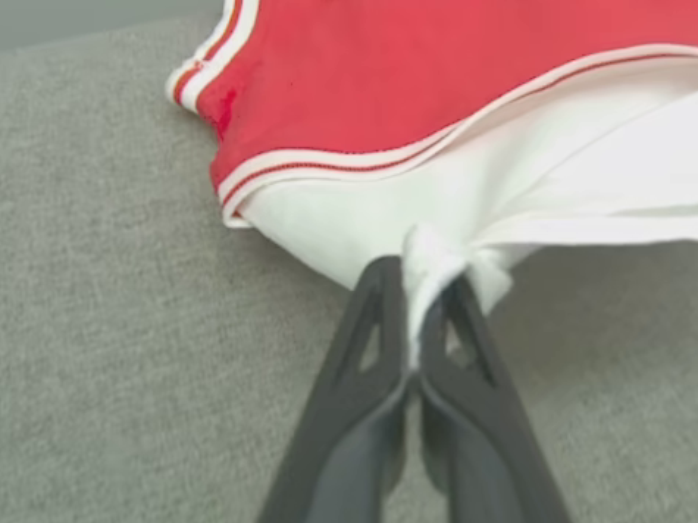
1. Is the spot at pixel (227,94) more remote from the camera than the spot at pixel (203,250)? Write 1 for yes and 0 for no.
1
2. I want to know how far the spot at pixel (8,244) is from the camera. Round it.
21 cm
3. Which of the spot at pixel (18,190) and the spot at pixel (56,316) is at the greater distance from the camera?
the spot at pixel (18,190)
4. does the camera sit more than 10 cm from the spot at pixel (31,300)
Write 1 for yes and 0 for no.
1
5. Distance from camera to the spot at pixel (241,153): does it exceed 8.5 cm? Write 1 for yes and 0 for no.
1
6. What is the distance between the spot at pixel (31,300) and the spot at pixel (203,250), measured point to point? Round it.
5 cm
7. How far would I have to move to get from the spot at pixel (18,190) to the spot at pixel (227,94) in a straight line? Round it.
7 cm
